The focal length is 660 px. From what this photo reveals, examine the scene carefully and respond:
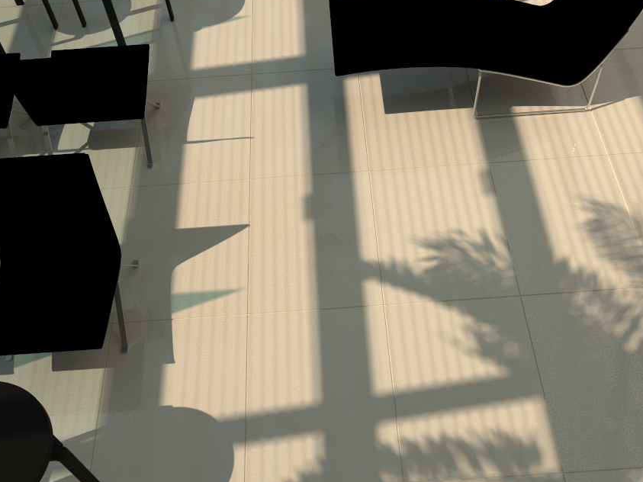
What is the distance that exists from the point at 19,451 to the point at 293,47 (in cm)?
398

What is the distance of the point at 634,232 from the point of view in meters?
4.24

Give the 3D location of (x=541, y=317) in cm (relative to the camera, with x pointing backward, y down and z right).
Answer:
(-386, 44, 129)

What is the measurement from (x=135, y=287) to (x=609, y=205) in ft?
10.1

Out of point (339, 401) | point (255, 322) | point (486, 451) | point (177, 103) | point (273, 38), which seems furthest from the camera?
point (273, 38)

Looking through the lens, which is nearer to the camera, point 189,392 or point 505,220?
point 189,392

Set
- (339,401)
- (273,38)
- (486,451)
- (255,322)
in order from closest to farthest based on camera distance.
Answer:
(486,451)
(339,401)
(255,322)
(273,38)

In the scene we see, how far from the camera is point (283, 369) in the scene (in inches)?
147

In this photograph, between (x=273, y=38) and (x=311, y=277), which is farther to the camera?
(x=273, y=38)

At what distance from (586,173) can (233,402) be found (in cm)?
282

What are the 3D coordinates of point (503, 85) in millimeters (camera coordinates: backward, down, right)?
(-5252, -1145, 1368)

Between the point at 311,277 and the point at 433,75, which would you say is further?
the point at 433,75

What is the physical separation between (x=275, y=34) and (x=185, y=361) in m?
3.10

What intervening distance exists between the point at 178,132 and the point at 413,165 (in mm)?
1731

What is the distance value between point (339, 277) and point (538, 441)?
60.5 inches

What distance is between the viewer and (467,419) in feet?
11.3

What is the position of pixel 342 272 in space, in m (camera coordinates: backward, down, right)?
(-4.17, 0.20, 0.13)

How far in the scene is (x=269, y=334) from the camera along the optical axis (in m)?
3.90

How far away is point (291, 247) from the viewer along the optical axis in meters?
4.33

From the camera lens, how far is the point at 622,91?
513 centimetres

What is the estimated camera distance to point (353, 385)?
3.64m

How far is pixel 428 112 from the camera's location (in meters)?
5.10

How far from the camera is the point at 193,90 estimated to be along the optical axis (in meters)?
5.41
